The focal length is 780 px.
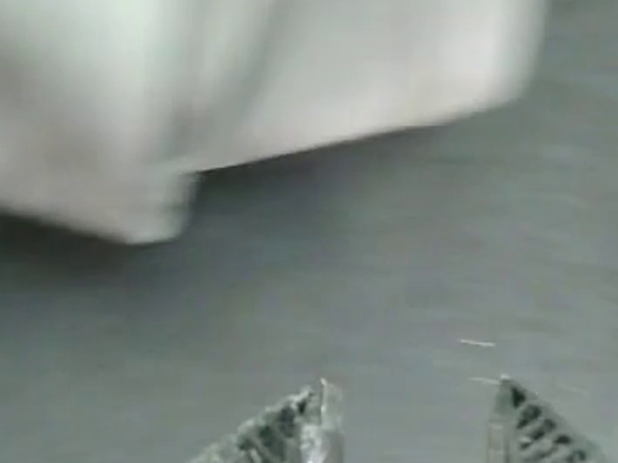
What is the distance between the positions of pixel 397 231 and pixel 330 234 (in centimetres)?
1.5

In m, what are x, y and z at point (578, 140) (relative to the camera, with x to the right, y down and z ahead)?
(0.061, -0.021, 0.176)

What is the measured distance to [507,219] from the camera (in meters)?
0.174

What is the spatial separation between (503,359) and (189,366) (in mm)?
69

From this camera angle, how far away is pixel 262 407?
0.550ft

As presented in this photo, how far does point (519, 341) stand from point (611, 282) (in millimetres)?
26

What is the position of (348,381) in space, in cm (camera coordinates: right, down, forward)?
(0.8, 3.3, 16.9)

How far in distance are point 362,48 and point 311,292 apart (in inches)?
2.09

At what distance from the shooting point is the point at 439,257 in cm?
17.2

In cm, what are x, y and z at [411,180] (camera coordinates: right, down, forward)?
(2.2, -1.1, 17.3)

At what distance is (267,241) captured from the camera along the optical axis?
0.557 feet

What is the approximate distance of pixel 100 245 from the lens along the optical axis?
169 millimetres

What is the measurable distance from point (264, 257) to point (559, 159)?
7.0 cm

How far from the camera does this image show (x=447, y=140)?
6.85 inches

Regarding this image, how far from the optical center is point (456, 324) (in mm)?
172

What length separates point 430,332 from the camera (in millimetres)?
171

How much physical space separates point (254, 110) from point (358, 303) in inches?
1.81

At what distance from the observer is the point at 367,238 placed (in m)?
0.171
